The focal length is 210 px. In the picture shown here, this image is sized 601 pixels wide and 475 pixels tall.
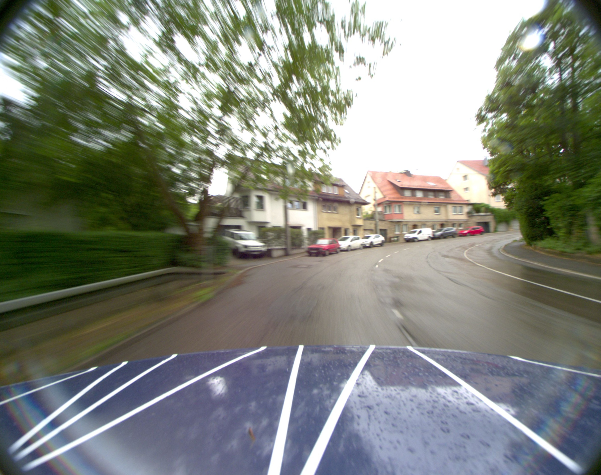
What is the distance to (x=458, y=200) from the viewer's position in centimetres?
3746

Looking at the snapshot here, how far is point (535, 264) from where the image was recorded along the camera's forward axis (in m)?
9.27

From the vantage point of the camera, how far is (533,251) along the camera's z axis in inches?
505

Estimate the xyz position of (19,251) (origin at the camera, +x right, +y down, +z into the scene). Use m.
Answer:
(-6.19, 0.25, 4.64)

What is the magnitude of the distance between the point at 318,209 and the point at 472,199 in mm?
40806

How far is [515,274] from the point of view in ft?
27.0

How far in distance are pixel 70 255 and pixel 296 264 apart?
374 inches

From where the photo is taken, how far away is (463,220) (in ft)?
122

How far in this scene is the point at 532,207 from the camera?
13.2 metres

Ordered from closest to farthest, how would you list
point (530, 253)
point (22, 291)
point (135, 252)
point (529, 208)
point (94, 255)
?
point (22, 291) → point (94, 255) → point (135, 252) → point (530, 253) → point (529, 208)

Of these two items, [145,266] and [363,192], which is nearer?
[145,266]

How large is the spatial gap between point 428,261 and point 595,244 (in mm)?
6239

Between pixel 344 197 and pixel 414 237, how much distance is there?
39.9 ft

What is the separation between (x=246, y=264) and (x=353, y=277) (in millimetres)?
7482

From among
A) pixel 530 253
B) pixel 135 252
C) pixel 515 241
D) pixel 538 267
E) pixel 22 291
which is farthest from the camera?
pixel 515 241

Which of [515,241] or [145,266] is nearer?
[145,266]

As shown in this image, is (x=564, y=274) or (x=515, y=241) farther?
(x=515, y=241)

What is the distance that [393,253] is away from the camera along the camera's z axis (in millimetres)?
17137

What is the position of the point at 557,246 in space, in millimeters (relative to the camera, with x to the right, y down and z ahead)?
(12728, 336, 10495)

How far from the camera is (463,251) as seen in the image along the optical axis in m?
16.2

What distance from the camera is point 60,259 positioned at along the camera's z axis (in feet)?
16.9

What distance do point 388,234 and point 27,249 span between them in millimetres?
34646

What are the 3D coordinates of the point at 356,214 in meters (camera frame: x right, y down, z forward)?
(7.49, -3.47, 28.54)
